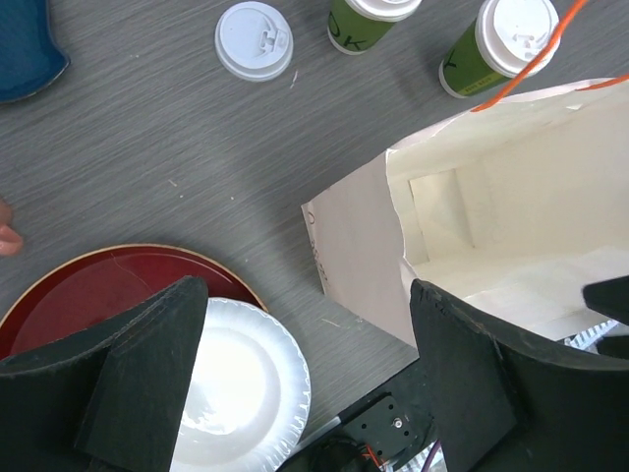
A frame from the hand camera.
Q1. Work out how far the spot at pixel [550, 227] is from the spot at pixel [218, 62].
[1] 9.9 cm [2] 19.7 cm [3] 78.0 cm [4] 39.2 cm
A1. [4]

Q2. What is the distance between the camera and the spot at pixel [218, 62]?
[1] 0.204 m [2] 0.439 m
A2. [2]

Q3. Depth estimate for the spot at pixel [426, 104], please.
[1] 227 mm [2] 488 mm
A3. [2]

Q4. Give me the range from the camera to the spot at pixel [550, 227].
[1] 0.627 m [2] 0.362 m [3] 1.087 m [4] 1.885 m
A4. [2]

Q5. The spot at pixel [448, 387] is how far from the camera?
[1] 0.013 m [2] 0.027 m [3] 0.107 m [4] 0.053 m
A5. [3]

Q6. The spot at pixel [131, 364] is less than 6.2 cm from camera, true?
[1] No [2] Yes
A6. [1]

